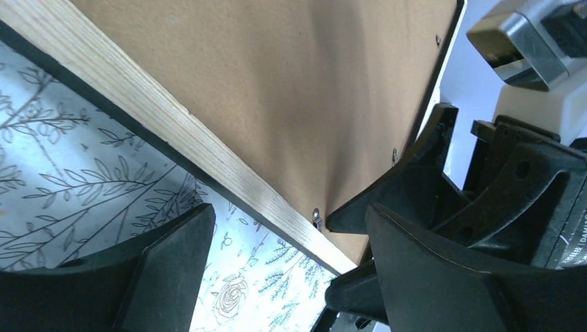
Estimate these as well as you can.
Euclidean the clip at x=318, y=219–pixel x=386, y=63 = 17.1 centimeters
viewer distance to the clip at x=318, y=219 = 22.9 centimeters
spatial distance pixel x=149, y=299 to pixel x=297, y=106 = 14.1 centimeters
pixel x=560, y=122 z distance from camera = 13.2 centimeters
